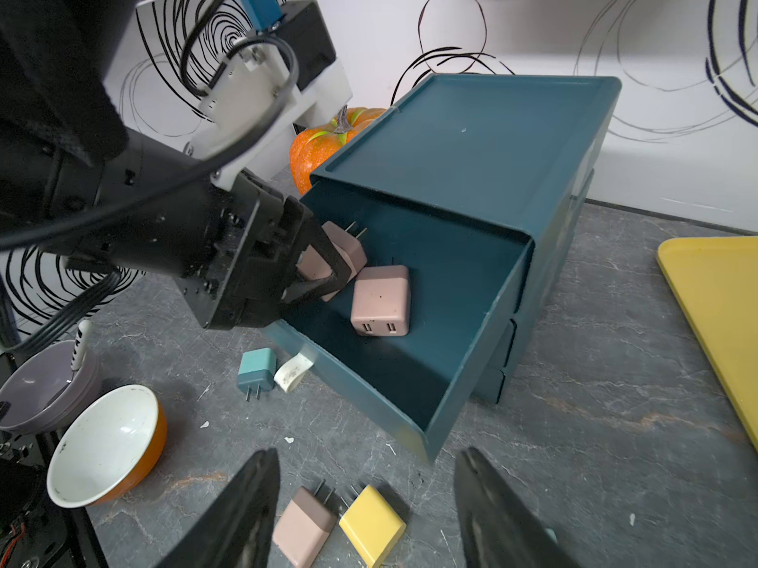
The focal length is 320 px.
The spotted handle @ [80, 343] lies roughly 444 millimeters from the fingertips.
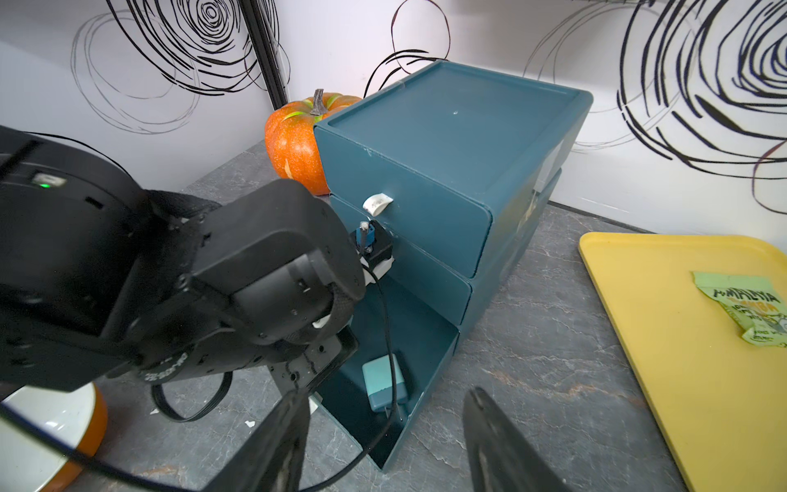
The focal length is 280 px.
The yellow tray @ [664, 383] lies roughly 384 millimeters from the fingertips.
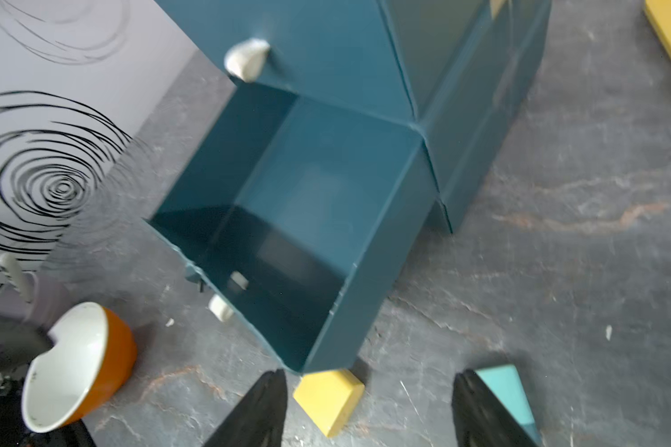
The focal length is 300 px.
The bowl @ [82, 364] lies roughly 446 millimeters from the fingertips.
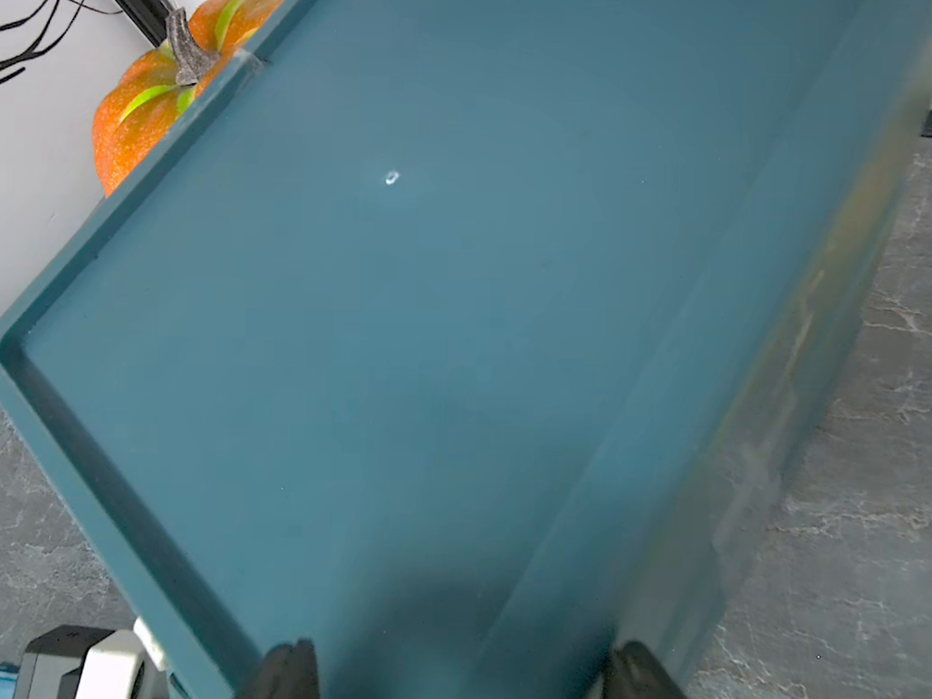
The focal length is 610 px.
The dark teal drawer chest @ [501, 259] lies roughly 70 millimeters from the fingertips.
